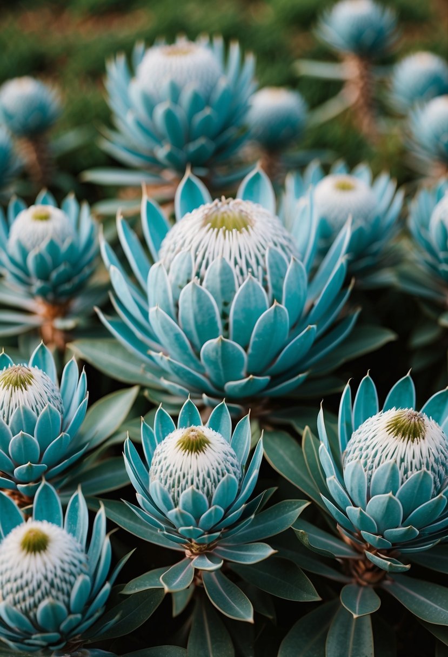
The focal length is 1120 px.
Prompt: Tell me how wide the green leaf seen at [278, 578] is. Use mm. Digits only.
Response: 19

Prompt: Work out how long the flower head dome seen at [228, 237] is. Use mm. Digits only.
Response: 71

Prompt: Tell me the distance from the camera to the flower head dome seen at [228, 237]. Use mm. Digits only.
Response: 616

